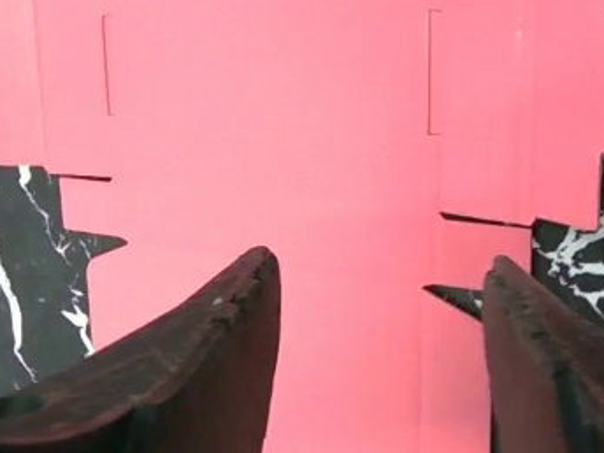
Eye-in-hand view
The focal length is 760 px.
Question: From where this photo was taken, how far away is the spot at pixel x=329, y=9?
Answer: 224 millimetres

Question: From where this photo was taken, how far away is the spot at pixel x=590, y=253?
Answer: 200 millimetres

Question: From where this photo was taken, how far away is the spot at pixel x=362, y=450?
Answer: 252 millimetres

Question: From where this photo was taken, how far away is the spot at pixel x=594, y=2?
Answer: 178 millimetres

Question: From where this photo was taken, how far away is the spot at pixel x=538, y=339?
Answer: 97 millimetres

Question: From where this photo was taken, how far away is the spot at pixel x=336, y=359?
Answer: 250 millimetres

